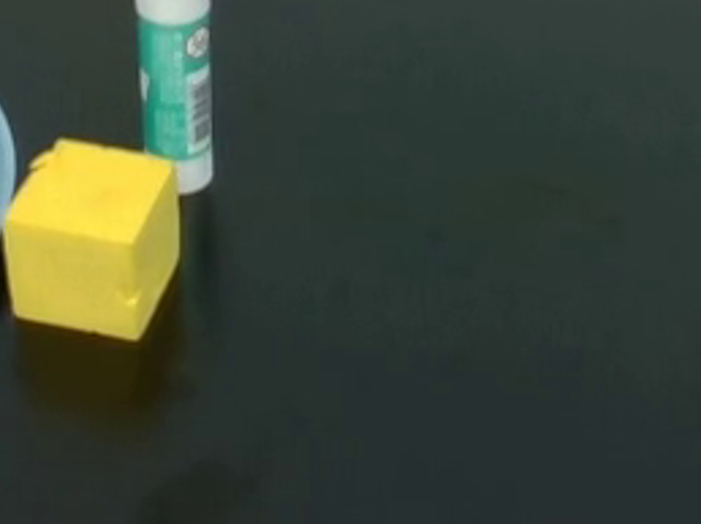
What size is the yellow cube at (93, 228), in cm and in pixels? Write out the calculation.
Real size ~ 3.9 cm
Edge pixels: (75, 326), (109, 150)
Apparent size = sqrt((109 - 75)**2 + (326 - 150)**2) = 179 px
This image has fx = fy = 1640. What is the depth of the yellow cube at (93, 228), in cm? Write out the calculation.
Distance = focal length * real size / apparent size = 1640 * 3.9 / 179 = 35.7 cm
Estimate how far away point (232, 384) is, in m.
0.351
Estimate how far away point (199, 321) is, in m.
0.365
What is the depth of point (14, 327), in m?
0.360
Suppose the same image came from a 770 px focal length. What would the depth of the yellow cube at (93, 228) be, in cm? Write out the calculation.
Distance = focal length * real size / apparent size = 770 * 3.9 / 179 = 16.8 cm
